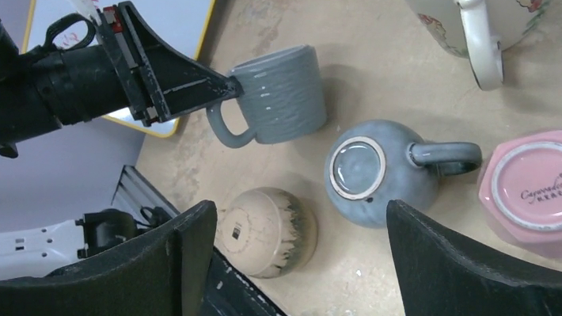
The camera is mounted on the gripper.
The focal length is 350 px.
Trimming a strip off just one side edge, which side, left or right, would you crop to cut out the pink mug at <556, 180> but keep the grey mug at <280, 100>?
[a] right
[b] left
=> [a] right
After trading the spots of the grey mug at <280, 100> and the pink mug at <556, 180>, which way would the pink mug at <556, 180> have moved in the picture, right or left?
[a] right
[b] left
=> [b] left
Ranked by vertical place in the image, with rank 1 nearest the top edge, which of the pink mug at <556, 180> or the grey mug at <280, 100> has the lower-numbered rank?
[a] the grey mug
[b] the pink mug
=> [a] the grey mug
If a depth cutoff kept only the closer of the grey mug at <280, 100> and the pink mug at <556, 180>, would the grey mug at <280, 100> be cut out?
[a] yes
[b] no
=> [a] yes
